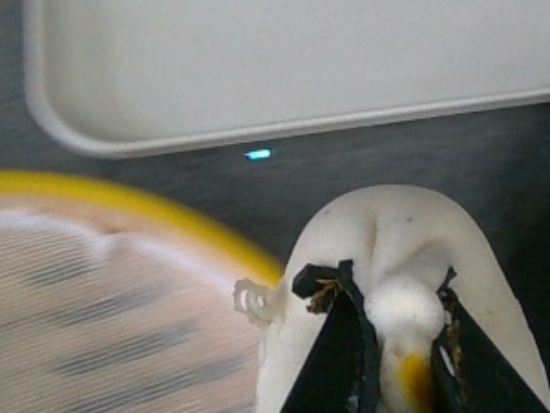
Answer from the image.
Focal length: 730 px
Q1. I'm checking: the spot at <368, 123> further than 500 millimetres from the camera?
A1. no

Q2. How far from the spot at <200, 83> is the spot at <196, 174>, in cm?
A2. 4.3 centimetres

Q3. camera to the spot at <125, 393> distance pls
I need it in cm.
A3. 19.7 centimetres

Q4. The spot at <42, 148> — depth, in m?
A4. 0.263 metres

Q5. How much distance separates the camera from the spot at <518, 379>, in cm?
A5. 7.7 centimetres

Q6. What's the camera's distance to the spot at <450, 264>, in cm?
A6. 9.7 centimetres

